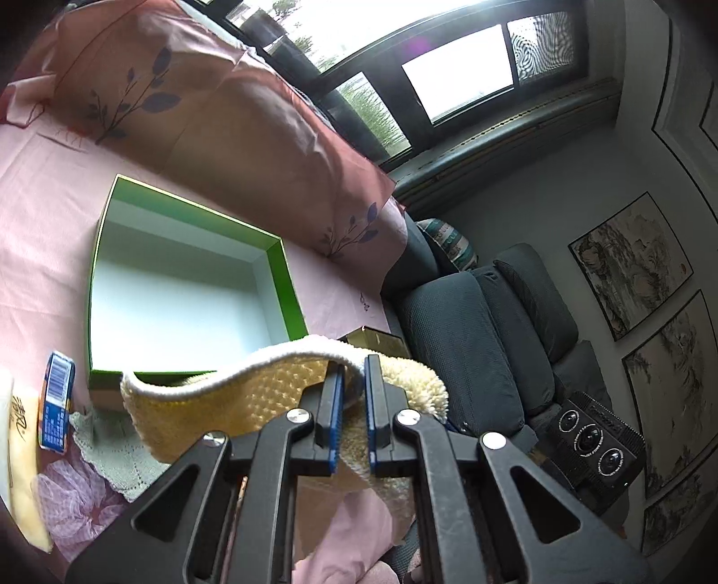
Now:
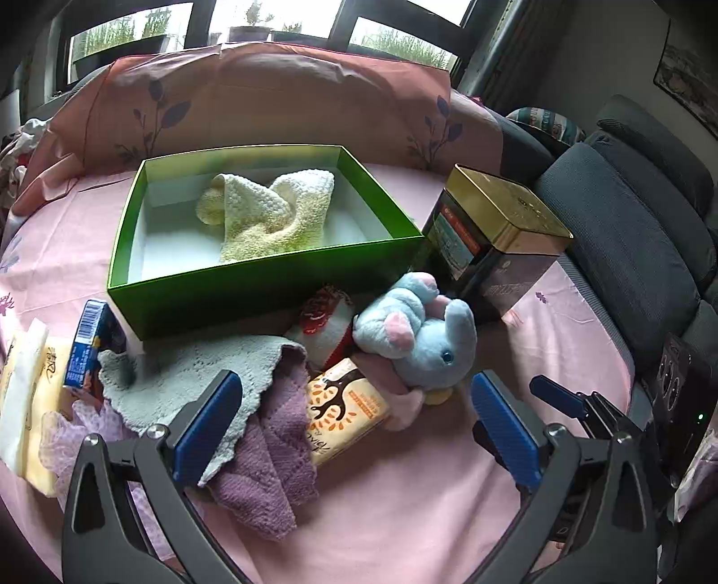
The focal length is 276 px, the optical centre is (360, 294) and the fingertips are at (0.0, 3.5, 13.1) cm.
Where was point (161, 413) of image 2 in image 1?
[142, 479]
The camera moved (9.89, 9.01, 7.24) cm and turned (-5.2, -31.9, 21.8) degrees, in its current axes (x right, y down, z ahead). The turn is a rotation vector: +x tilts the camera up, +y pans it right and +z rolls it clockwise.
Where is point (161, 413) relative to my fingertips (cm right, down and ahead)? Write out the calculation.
Same point in image 1: (142, 479)
Lens distortion: significant, but it mostly cancels in the depth
With the camera's turn undone = (142, 479) rotated by (5.2, 31.9, -21.8) degrees = (389, 447)
Shift in x = 389 - 161 = 228 px
Pixels from centre = 389 - 360 = 29 px
Depth = (focal length * move right - pixels from centre * move ahead) / shift = (276 * 9.89 - 29 * 7.24) / 228 = (2729.64 - 209.96) / 228 = 2519.68 / 228 = 11.1 cm
Right of the camera ~ -10.9 cm
Down from the camera ~ 6.6 cm
Offset = (right, down, depth) - fingertips = (-10.9, 6.6, 11.1) - (0.0, 3.5, 13.1) = (-10.9, 3.1, -2.0) cm
Between the fingers? no
